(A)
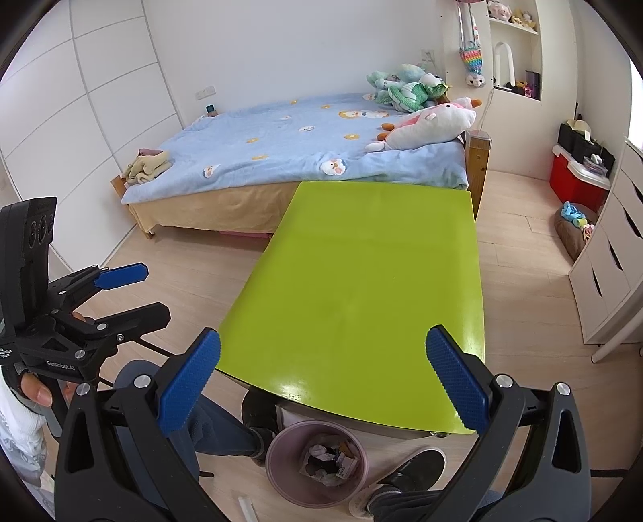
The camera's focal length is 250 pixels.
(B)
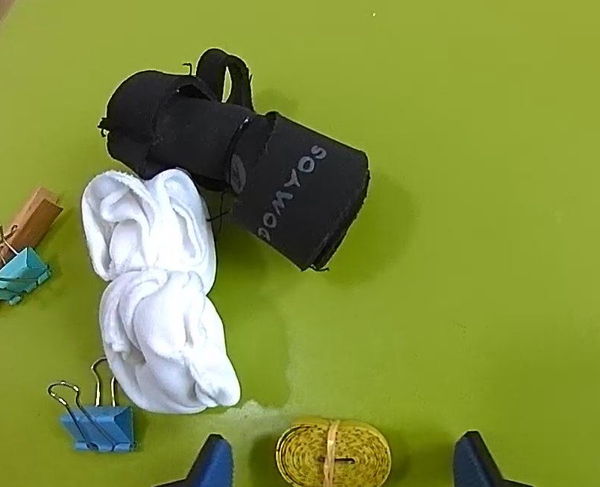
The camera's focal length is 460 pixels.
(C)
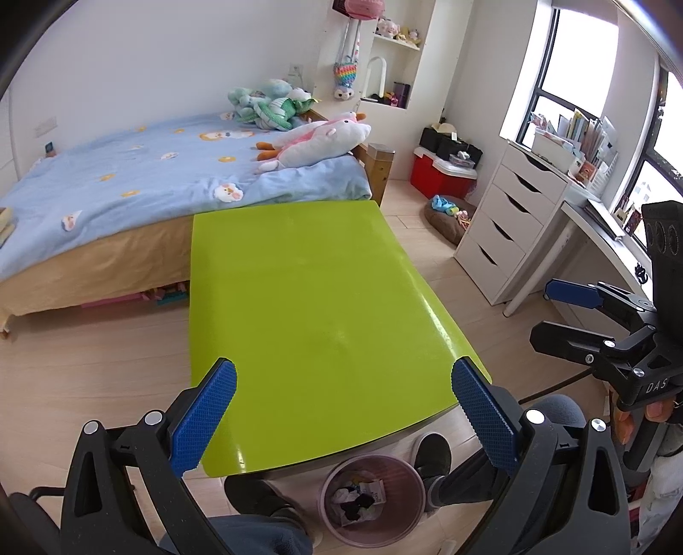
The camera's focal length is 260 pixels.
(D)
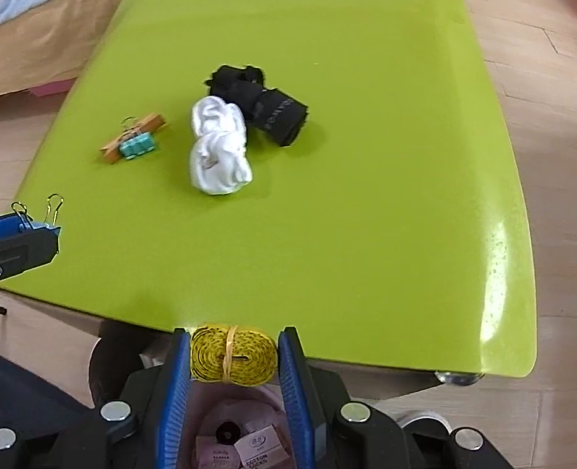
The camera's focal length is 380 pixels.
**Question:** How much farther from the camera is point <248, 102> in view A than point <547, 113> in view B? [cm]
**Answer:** 156.1 cm

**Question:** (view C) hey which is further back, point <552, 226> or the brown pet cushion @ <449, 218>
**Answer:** the brown pet cushion @ <449, 218>

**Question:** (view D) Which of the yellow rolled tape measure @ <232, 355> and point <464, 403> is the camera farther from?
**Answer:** point <464, 403>

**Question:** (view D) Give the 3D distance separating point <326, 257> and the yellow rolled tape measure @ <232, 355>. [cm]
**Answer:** 13.0 cm

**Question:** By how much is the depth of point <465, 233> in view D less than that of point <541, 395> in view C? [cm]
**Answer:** 43.7 cm

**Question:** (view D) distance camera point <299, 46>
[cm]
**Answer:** 33.7 cm

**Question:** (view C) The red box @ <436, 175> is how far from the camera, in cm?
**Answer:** 159.0 cm

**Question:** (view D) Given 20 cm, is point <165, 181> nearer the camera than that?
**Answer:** no

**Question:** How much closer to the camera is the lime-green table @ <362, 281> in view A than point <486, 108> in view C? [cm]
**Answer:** 85.4 cm

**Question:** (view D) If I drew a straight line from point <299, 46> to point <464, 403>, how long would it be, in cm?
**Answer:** 54.7 cm

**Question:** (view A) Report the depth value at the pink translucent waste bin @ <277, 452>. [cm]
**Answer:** 41.4 cm

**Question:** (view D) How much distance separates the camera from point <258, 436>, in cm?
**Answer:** 49.2 cm

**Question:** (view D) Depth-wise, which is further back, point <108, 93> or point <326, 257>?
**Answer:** point <108, 93>

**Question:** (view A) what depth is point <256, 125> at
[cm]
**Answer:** 134.4 cm

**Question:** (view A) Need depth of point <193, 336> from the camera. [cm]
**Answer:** 88.7 cm

